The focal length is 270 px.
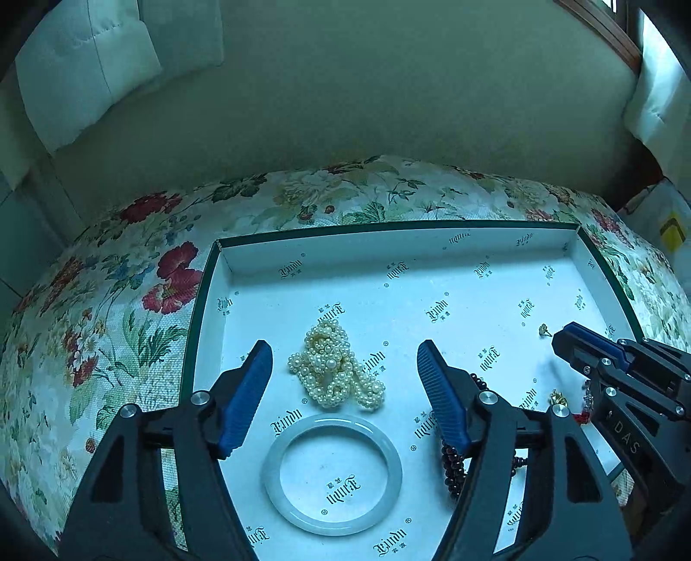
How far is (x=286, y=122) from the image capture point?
0.311m

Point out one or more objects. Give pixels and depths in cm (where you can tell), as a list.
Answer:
- pale jade bangle [333,475]
- shallow white tray [432,242]: 18.9 cm
- small gold earring [545,330]: 15.6 cm

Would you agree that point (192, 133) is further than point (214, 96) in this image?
Yes

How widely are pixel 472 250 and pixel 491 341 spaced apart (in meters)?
0.077

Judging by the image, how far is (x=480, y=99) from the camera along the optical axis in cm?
29.7

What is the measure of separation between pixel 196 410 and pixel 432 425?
0.119 m

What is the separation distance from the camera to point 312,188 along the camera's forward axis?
0.918 feet

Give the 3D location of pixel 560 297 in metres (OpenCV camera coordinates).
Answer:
(0.188, 0.016, 0.175)

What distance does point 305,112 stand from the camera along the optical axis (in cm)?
30.4

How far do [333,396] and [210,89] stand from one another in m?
0.374

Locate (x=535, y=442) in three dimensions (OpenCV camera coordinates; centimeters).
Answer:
(6.1, 5.2, 5.6)

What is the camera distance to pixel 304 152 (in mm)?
347

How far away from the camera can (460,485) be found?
0.095 m

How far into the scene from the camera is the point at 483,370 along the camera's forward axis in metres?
0.145

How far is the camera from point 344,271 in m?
0.191

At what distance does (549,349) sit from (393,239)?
0.146m

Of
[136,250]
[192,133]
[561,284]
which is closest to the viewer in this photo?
[561,284]
